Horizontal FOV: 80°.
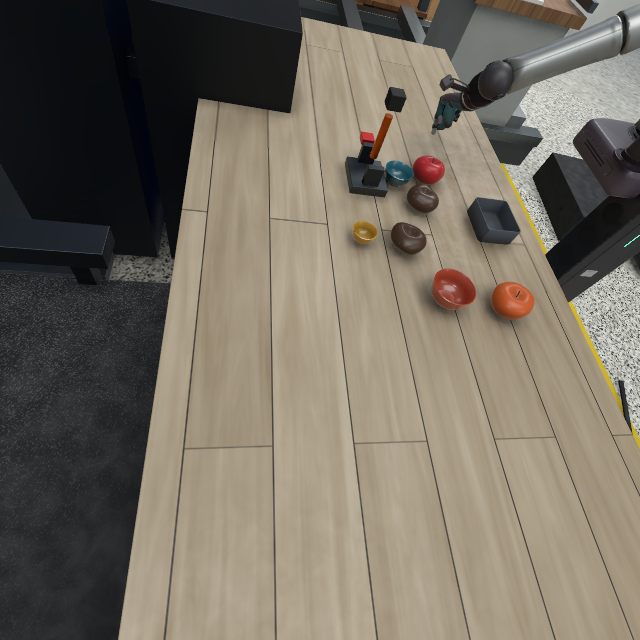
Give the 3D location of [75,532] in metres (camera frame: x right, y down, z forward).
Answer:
(-0.433, 0.377, 0.671)

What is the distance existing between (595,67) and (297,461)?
5.458m

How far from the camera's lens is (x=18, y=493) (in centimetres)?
68.1

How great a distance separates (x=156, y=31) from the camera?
92.0 cm

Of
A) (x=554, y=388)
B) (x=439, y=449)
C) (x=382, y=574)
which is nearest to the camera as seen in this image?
(x=382, y=574)

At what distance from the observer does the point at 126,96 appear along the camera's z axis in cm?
108.1

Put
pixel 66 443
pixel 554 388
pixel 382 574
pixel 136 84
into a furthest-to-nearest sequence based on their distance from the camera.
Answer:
pixel 136 84
pixel 554 388
pixel 66 443
pixel 382 574

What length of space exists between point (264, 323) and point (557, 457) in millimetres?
622

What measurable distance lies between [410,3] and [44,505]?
11.844 feet

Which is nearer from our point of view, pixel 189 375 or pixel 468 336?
pixel 189 375

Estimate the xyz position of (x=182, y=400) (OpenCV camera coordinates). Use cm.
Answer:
(-22.9, 13.4, 63.1)

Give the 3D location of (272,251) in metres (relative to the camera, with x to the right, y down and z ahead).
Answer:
(-0.105, -0.152, 0.837)

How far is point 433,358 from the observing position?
784 millimetres

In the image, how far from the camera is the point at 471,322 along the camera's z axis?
85.7 cm

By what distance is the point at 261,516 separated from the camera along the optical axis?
569mm

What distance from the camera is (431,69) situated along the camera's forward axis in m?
1.481

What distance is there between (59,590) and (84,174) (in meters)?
1.164

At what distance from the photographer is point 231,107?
107.4 centimetres

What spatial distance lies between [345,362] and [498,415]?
32.2 centimetres

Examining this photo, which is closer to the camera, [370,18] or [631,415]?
[631,415]

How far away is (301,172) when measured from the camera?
995 millimetres

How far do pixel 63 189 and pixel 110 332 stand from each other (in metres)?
0.741
